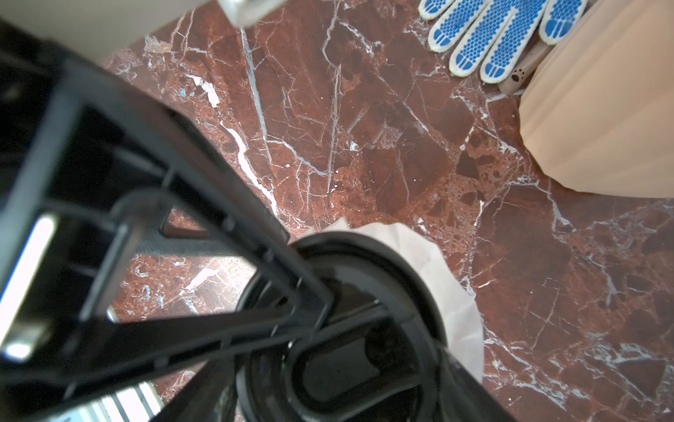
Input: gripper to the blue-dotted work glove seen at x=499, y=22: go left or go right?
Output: Right, I think.
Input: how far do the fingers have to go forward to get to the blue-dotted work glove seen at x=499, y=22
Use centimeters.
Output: Around 25.9 cm to go.
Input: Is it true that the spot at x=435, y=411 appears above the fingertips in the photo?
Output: No.
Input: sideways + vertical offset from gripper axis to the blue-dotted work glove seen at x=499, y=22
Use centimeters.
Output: Shift 18.5 cm to the right and 14.5 cm up.
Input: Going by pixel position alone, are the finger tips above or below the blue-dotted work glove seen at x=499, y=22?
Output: In the image, the finger tips are below the blue-dotted work glove seen at x=499, y=22.
